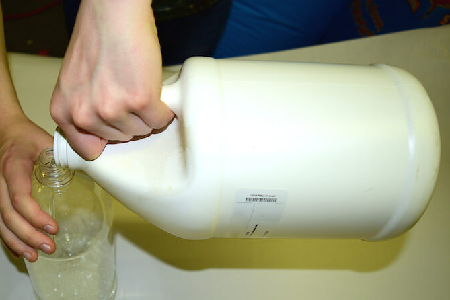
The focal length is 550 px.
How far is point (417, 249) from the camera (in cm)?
58.4
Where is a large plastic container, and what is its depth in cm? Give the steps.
Location: (280, 151)
Edges: (62, 165), (438, 143)
Size in the image = √((438 - 62)² + (165 - 143)²) = 377 px
Physical size ≈ 27.9 cm
Depth = focal length · physical size / size in the image = 550 · 27.9 / 377 = 40.7 cm
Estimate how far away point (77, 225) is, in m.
0.541
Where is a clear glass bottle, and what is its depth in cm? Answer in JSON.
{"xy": [76, 245], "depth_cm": 53.5}
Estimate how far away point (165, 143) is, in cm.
43.1
